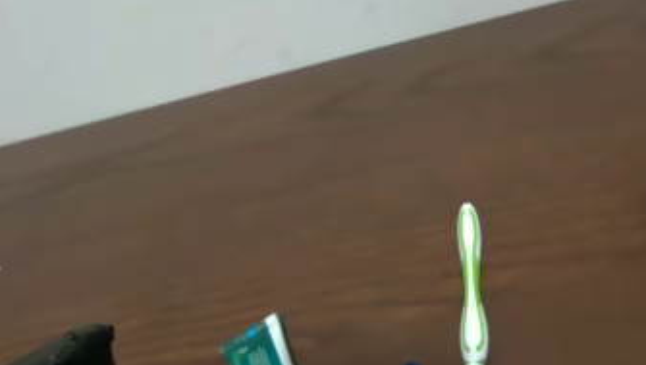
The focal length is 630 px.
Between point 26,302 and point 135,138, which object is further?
point 135,138

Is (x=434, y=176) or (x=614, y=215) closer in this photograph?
(x=614, y=215)

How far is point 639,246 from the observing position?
1.047 feet

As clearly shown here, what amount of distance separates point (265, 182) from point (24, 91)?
1.015ft

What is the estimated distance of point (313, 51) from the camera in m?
0.620

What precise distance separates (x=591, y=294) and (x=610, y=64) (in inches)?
9.56

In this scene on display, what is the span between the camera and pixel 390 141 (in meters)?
0.475

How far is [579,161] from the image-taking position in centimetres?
38.9

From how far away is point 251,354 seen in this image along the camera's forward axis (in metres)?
0.330

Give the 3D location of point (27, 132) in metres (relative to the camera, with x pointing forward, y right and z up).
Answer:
(0.669, -0.294, 0.052)

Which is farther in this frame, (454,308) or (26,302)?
(26,302)

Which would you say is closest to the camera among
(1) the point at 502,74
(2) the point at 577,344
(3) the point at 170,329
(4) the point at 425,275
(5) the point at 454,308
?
(2) the point at 577,344

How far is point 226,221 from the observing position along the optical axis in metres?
0.453

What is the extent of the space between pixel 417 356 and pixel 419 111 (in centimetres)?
23.7

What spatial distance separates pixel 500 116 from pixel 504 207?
0.107 metres

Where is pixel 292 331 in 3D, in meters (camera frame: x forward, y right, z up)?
(0.351, -0.015, -0.079)

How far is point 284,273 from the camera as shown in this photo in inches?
15.38

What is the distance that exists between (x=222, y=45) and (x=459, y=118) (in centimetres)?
26.1

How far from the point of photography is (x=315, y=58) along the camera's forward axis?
2.048ft

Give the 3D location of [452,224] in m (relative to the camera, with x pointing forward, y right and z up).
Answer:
(0.379, 0.079, -0.026)

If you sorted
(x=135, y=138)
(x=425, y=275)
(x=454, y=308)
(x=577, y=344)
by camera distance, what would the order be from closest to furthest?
(x=577, y=344) < (x=454, y=308) < (x=425, y=275) < (x=135, y=138)

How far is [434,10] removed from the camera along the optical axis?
596 mm

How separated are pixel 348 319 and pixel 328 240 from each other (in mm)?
70
